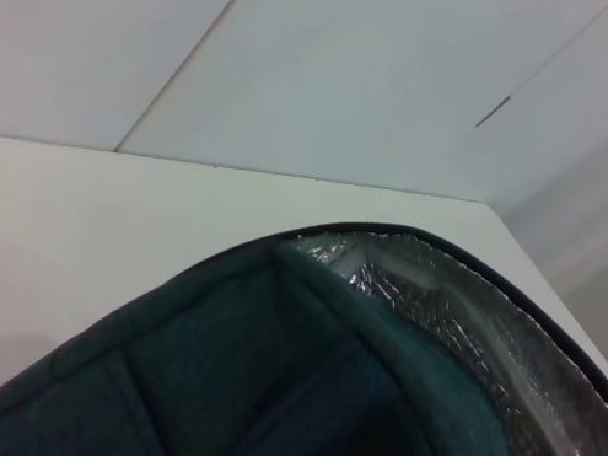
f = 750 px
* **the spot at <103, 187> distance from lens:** 48 centimeters
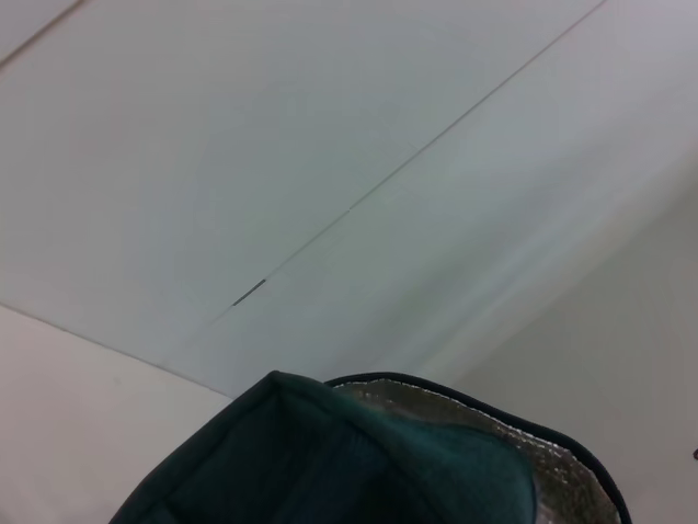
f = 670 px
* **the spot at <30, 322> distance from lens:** 51 centimeters
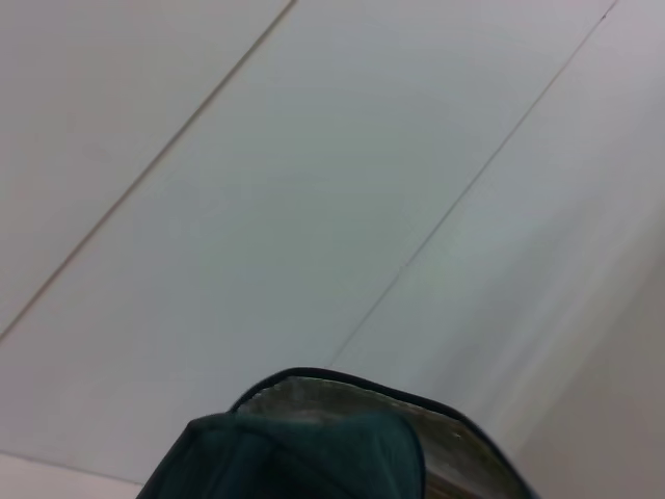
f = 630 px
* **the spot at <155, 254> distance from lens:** 47 centimeters
